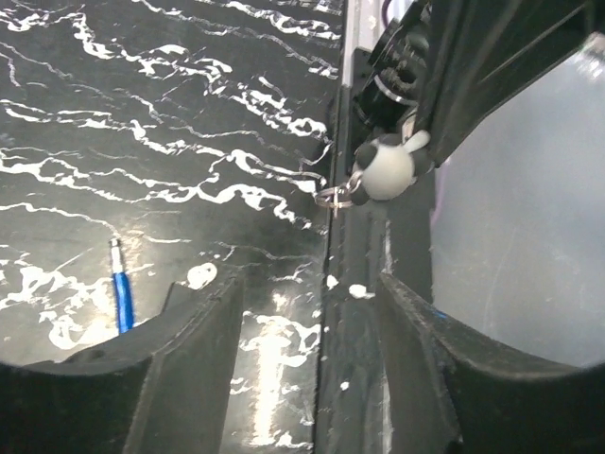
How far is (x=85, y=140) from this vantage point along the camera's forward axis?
0.384m

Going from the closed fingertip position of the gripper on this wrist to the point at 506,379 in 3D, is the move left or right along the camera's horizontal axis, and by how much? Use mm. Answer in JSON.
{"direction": "right", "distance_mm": 23}

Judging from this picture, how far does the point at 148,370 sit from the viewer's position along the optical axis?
0.222ft

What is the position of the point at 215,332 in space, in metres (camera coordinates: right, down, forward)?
(-0.023, 0.028, 0.109)

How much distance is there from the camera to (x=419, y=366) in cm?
8.8

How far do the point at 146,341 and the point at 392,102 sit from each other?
0.418 m

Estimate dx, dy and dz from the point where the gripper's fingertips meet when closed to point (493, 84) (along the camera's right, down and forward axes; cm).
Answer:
(8.2, -8.2, 2.7)

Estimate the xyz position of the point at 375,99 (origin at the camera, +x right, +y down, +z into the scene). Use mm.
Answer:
(82, -142, 458)

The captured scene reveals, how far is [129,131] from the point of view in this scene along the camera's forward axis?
0.401 metres

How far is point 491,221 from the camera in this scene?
0.498m

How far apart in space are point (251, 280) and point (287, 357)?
7.7 centimetres

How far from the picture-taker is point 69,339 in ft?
1.040

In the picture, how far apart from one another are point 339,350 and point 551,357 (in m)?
0.255

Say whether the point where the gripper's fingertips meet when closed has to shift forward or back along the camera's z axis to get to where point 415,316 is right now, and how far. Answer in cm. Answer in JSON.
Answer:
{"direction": "back", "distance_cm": 5.1}

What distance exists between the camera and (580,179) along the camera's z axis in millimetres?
586

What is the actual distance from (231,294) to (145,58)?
0.396 metres

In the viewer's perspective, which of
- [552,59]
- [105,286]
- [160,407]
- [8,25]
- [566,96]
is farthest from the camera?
[566,96]

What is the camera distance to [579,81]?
0.692 m

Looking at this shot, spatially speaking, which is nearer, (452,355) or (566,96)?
(452,355)

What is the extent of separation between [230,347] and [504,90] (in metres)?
0.161

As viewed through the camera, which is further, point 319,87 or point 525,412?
point 319,87

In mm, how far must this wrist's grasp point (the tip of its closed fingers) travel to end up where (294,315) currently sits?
236

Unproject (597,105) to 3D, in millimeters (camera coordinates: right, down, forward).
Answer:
(505, -208, 679)

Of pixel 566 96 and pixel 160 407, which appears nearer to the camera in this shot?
pixel 160 407

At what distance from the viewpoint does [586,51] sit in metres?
0.722

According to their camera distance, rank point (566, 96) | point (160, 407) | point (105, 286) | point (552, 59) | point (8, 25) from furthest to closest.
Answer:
1. point (566, 96)
2. point (8, 25)
3. point (105, 286)
4. point (552, 59)
5. point (160, 407)

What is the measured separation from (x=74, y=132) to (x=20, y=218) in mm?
93
